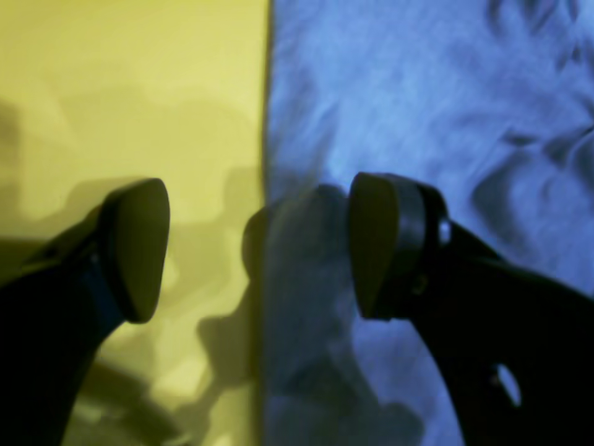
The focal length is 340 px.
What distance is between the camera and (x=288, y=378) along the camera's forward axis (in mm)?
127

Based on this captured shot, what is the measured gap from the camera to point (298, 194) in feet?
0.445

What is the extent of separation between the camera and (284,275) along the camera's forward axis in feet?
0.426

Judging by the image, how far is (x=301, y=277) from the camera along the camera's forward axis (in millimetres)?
132
